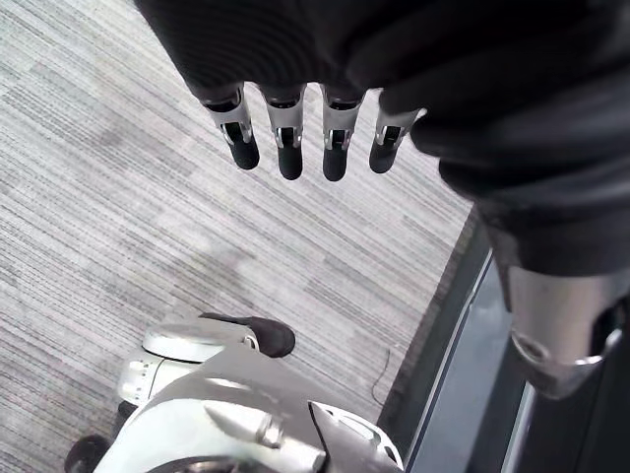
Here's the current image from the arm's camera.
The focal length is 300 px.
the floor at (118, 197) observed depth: 0.557 m
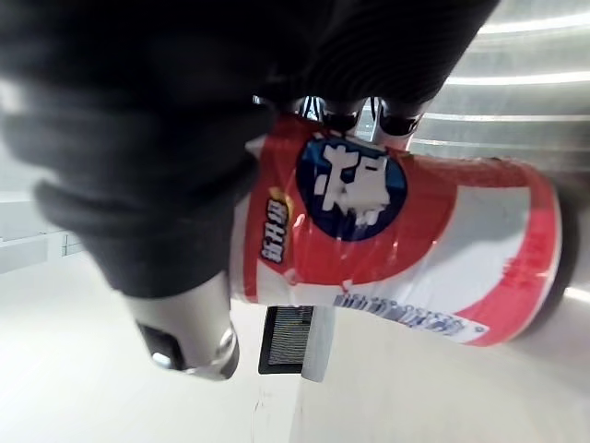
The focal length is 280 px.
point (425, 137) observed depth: 0.176 m
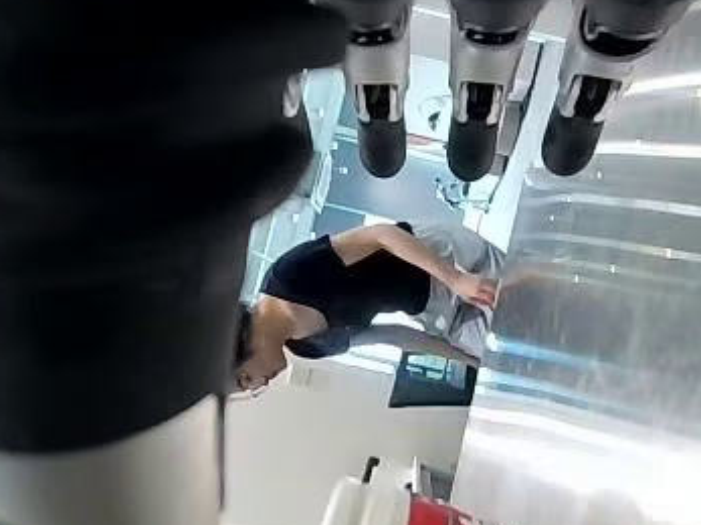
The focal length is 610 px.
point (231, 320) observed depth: 0.069 m
